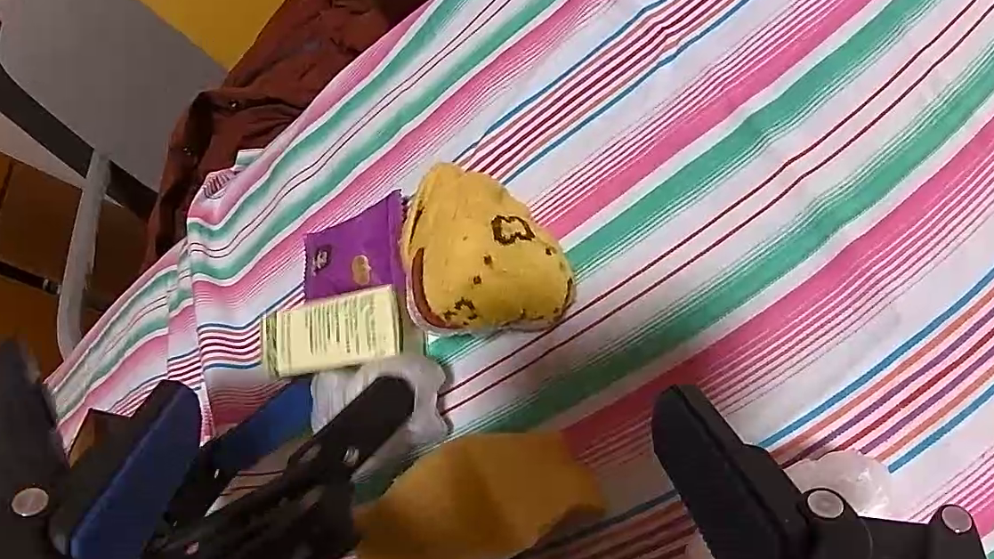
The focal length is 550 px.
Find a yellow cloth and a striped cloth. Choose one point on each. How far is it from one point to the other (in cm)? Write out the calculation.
Yellow cloth: pixel (478, 261), depth ≈ 17.9 cm
Striped cloth: pixel (809, 88), depth ≈ 16.3 cm
Difference across the image ≈ 14.0 cm
Depth difference = 17.9 - 16.3 = 1.6 cm
Total distance = sqrt(difference across the image^2 + depth difference^2) = sqrt(14.0^2 + 1.6^2) = 14.1 cm
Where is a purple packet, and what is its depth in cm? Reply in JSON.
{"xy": [354, 253], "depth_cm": 26.0}
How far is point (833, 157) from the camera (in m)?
0.151
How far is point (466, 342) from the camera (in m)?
0.230
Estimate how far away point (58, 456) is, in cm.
11.2
